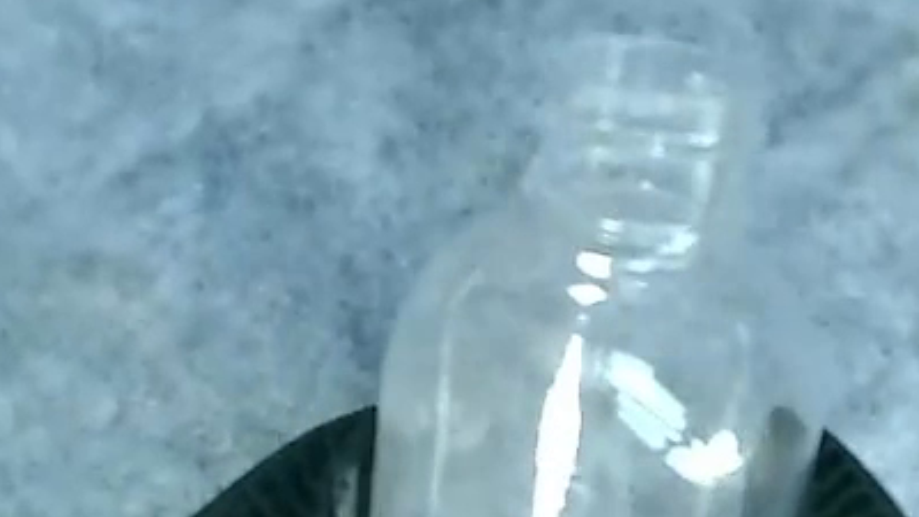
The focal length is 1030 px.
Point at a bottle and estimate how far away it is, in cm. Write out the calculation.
Position in the image: (596, 451)
Endpoints: (379, 407), (816, 443)
Size in the image = √((816 - 379)² + (443 - 407)²) = 438 px
True size ≈ 4.9 cm
Depth = focal length · true size / size in the image = 1030 · 4.9 / 438 = 11.5 cm
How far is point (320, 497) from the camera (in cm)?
10.7
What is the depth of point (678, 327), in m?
0.110
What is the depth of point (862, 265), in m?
0.116
